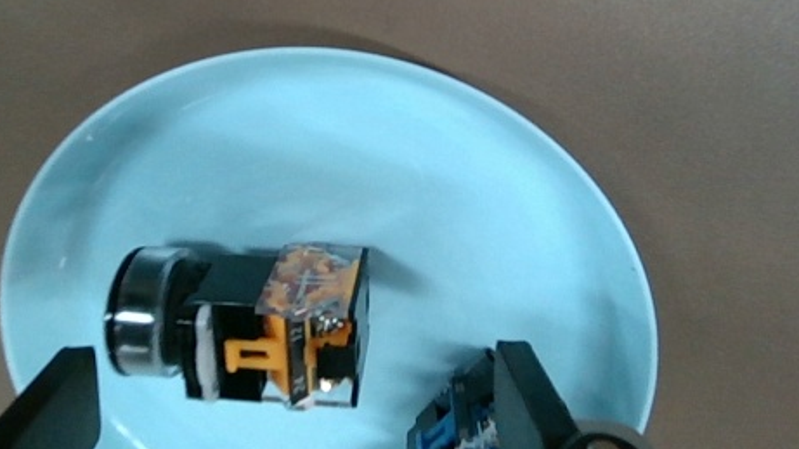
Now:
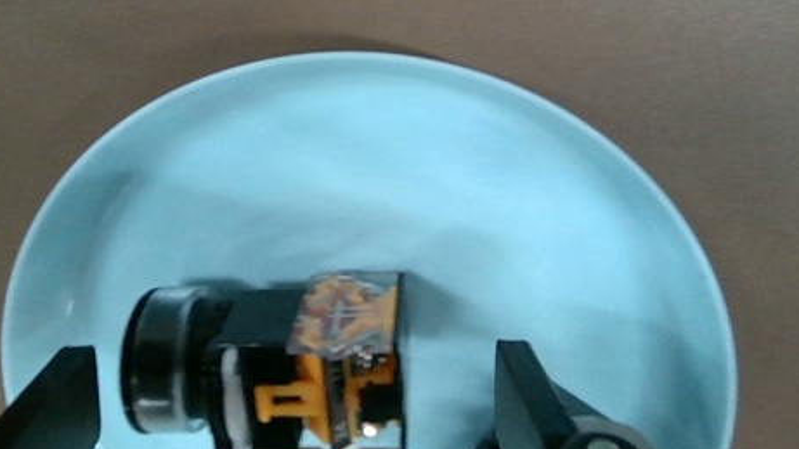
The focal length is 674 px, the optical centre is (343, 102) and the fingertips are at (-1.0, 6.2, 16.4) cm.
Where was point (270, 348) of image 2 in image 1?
[241, 307]
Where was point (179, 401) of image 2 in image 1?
[157, 348]
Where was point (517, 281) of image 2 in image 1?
[469, 261]
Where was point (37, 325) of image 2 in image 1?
[33, 271]
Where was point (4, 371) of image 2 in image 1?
[2, 311]
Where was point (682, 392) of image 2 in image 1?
[612, 371]
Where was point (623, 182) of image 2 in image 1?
[570, 182]
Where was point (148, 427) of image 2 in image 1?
[128, 370]
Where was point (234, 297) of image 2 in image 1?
[213, 259]
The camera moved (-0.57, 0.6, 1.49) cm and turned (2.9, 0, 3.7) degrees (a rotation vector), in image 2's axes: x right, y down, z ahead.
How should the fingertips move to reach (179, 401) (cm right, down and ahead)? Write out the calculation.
Same point in image 1: (157, 348)
Lens distortion: small
With the camera's turn undone = (157, 348) rotated by (-2.9, 0, -3.7) degrees = (171, 399)
Parallax in x = 171 − 179 = -8 px, too small to triangulate
Estimated depth ≈ 15.1 cm
Right of the camera = (x − centre x) × depth ÷ focal length = (179 − 343) × 15.1 ÷ 674 = -3.7 cm
Down from the camera = (y − centre y) × depth ÷ focal length = (401 − 102) × 15.1 ÷ 674 = 6.7 cm
From the fingertips = (right, down, depth) − fingertips = (-3.7, 6.7, 15.1) − (-1.0, 6.2, 16.4) = (-2.7, 0.5, -1.3) cm
Would closing now pinch that exact spot? maybe
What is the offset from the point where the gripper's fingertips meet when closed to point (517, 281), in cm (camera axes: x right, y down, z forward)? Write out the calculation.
Same point in image 1: (469, 261)
Lens distortion: small
With the camera's turn undone = (469, 261) rotated by (-2.9, 0, -3.7) degrees = (482, 289)
Parallax in x = 482 − 517 = -35 px
Pixels from centre = 482 − 343 = 139 px
Depth = (focal length × move right − pixels from centre × move ahead) ÷ parallax = (674 × (-0.57) − 139 × 1.49) ÷ (-35) = (-384.18 − 207.11) ÷ (-35) = -591.29 ÷ (-35) = 16.9 cm
Right of the camera = (x − centre x) × depth ÷ focal length = (517 − 343) × 16.9 ÷ 674 = 4.4 cm
Down from the camera = (y − centre y) × depth ÷ focal length = (281 − 102) × 16.9 ÷ 674 = 4.5 cm
From the fingertips = (right, down, depth) − fingertips = (4.4, 4.5, 16.9) − (-1.0, 6.2, 16.4) = (5.4, -1.7, 0.5) cm
Would closing now pinch that exact spot? no
